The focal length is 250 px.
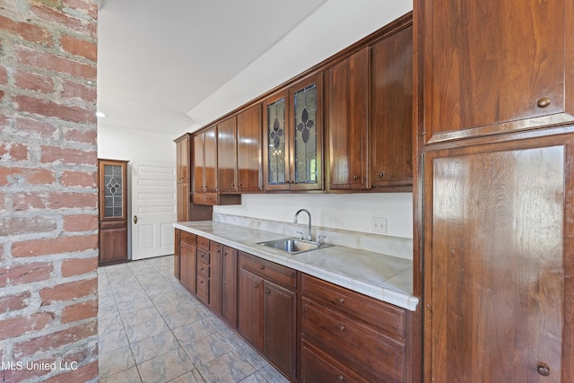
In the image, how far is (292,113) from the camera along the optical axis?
87.2 inches

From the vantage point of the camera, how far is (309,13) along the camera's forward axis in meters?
1.92

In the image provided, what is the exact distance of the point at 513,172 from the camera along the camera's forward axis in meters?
0.85

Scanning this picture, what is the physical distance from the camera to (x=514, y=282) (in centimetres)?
85

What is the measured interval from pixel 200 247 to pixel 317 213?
5.12 feet

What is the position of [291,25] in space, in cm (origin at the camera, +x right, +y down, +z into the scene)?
(4, -138, 205)

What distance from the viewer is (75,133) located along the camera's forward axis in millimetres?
830

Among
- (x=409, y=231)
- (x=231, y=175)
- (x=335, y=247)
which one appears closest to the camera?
(x=409, y=231)

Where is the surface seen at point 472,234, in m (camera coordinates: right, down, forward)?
(0.71, 0.16, 0.95)

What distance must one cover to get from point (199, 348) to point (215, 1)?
284cm

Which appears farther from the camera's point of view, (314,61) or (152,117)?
(152,117)

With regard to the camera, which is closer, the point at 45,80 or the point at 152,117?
the point at 45,80

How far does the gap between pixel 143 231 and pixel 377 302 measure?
16.5ft

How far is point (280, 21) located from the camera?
2010 millimetres

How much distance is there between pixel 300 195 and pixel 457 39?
189 centimetres

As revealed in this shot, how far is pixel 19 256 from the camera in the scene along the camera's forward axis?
742 mm

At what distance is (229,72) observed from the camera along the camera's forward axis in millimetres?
2857

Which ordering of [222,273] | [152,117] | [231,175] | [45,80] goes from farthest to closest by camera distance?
1. [152,117]
2. [231,175]
3. [222,273]
4. [45,80]

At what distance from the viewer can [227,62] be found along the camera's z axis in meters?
2.65

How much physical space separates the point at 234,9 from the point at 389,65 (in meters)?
1.24

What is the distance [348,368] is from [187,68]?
3.10 meters

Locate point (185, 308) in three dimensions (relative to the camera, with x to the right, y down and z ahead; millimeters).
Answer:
(-1231, 1410, 2992)

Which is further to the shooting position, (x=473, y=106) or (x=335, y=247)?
(x=335, y=247)
